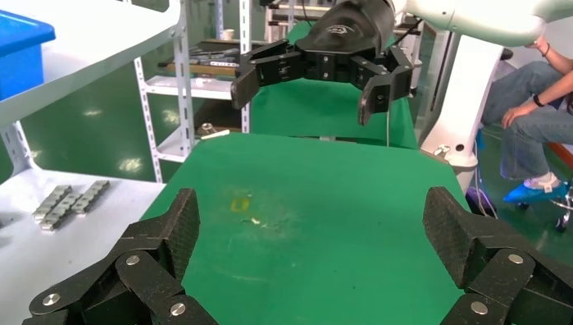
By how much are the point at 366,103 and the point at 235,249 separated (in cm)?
38.0

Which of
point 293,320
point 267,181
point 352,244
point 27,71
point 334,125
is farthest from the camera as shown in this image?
point 334,125

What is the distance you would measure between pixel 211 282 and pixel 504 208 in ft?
7.58

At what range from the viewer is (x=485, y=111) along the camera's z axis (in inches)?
87.64

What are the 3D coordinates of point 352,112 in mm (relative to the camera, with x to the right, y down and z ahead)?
(262, -198, 1439)

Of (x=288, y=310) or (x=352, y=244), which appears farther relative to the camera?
(x=352, y=244)

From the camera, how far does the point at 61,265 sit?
679mm

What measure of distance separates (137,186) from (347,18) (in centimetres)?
73.7

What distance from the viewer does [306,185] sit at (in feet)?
2.42

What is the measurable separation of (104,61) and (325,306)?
1.480ft

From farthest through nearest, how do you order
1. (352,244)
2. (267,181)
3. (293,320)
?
(267,181), (352,244), (293,320)

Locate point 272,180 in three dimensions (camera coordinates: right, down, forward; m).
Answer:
(-0.029, 0.039, 0.747)

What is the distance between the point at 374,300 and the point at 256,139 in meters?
0.52

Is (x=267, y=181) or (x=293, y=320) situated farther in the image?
(x=267, y=181)

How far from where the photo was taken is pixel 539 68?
194.2 cm

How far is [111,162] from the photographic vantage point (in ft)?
7.68

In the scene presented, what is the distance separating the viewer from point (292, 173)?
0.78 m

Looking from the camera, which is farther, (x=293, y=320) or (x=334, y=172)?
(x=334, y=172)

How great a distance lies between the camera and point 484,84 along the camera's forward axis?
5.880 ft

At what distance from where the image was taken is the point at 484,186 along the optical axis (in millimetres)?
2432

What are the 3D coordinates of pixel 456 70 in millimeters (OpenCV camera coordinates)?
(846, -455, 1790)

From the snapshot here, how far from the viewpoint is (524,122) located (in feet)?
6.02

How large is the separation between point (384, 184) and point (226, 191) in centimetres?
33.1
